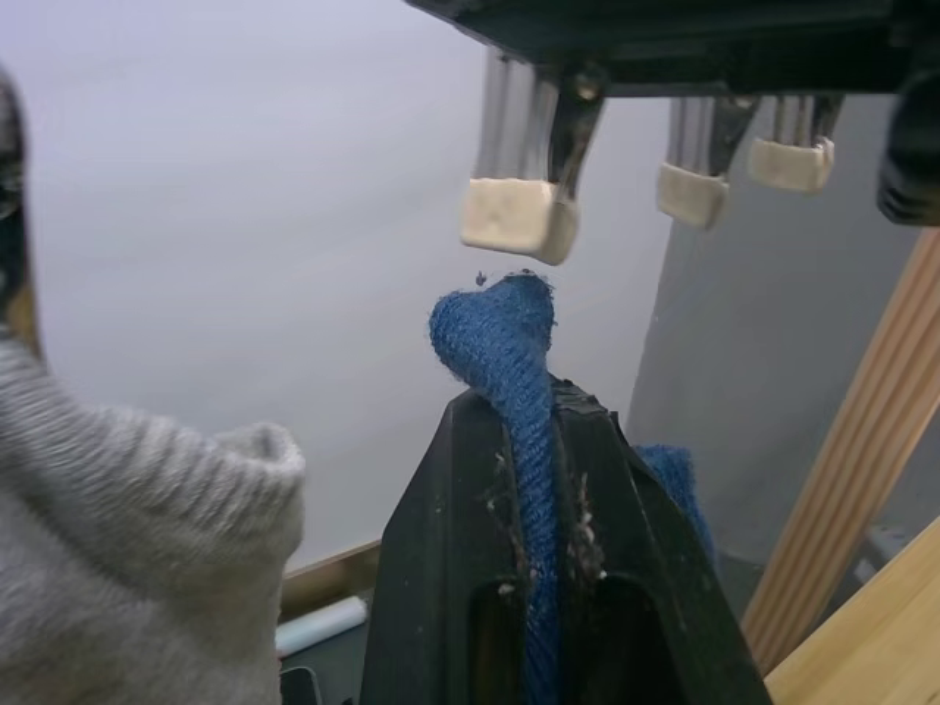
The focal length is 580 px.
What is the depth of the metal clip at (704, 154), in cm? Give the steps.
True size ≈ 1.7 cm
Edges: (670, 142), (730, 163)
Size in the image = √((730 − 670)² + (163 − 142)²) = 64 px
Depth = focal length × true size / size in the image = 580 × 1.7 / 64 = 15.4 cm
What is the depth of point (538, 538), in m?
0.067
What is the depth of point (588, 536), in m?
0.061
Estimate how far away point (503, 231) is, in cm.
10.4
